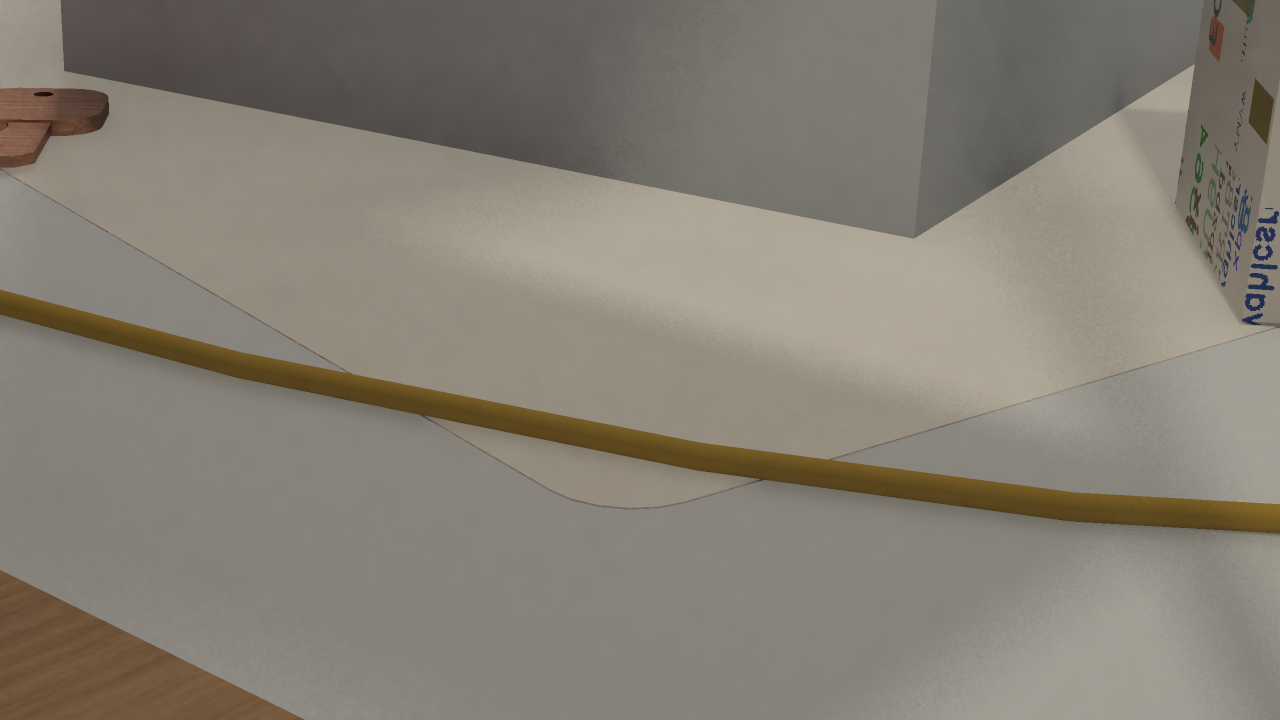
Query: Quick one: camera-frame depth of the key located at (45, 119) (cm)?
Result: 40.4
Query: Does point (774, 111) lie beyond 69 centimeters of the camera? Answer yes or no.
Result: No
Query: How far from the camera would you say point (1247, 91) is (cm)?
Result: 33.8
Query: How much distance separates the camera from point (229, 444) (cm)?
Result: 26.8
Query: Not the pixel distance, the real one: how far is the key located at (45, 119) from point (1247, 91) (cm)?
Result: 22.4
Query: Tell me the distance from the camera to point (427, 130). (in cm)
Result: 41.2
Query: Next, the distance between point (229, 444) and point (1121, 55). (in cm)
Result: 26.0
